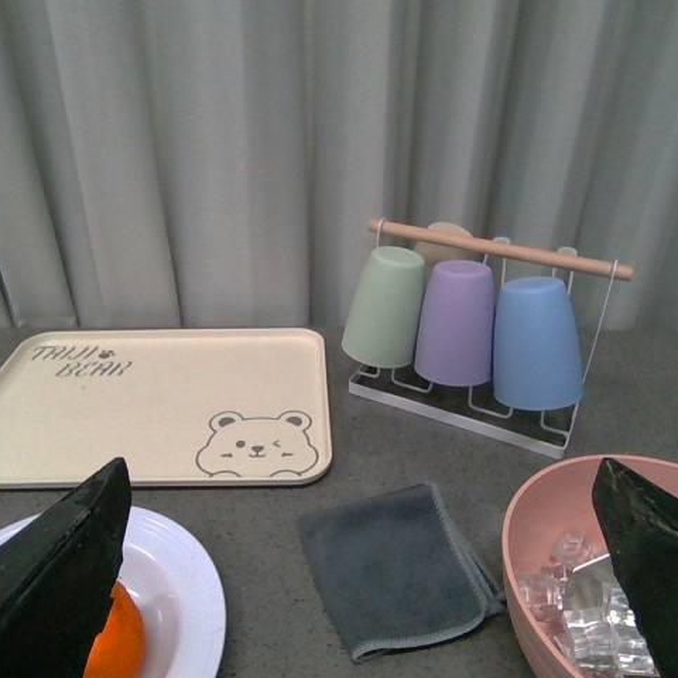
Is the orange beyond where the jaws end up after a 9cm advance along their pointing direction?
yes
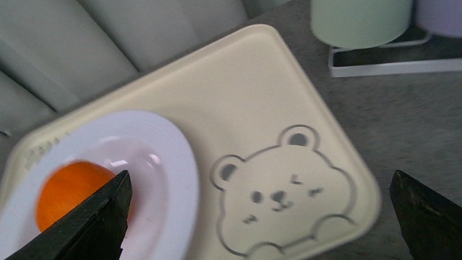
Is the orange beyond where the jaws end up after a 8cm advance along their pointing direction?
yes
